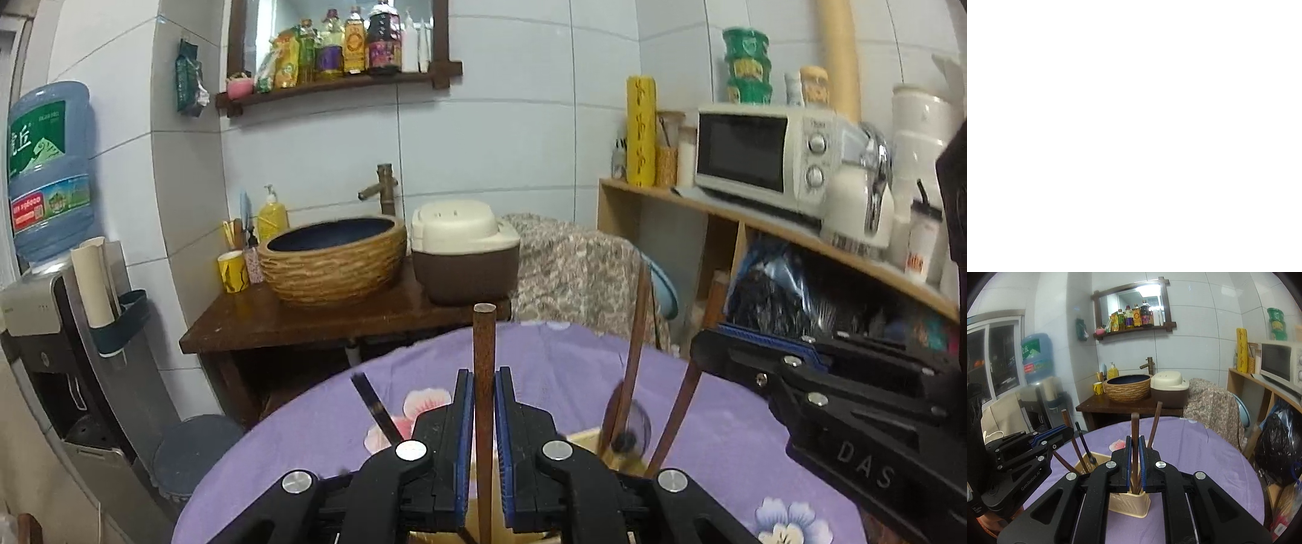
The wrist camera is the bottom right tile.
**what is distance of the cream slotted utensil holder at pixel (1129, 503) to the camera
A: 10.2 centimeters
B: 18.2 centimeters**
B

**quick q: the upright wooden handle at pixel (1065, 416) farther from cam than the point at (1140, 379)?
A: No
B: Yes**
A

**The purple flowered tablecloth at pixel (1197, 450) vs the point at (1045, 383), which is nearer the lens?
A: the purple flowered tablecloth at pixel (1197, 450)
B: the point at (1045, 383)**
A

